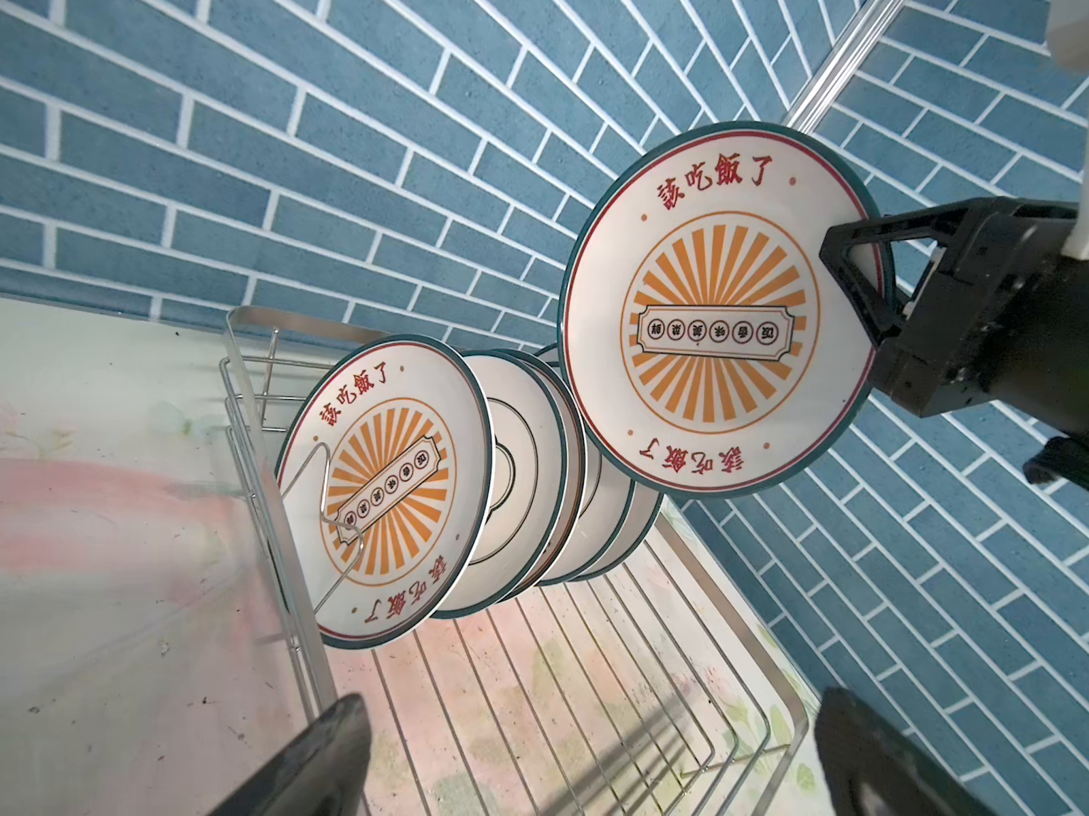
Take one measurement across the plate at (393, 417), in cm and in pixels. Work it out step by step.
Actual span: about 17.8 cm
Edges: (355, 350), (429, 613)
Apparent span = sqrt((429 - 355)^2 + (613 - 350)^2) = 273 px
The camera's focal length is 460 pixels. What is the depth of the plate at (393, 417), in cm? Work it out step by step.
Depth = focal length * actual span / apparent span = 460 * 17.8 / 273 = 30.0 cm
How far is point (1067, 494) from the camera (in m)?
0.503
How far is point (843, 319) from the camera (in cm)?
23.4
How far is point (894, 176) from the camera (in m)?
0.609
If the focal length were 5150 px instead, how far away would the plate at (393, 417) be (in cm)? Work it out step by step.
Depth = focal length * actual span / apparent span = 5150 * 17.8 / 273 = 335.8 cm
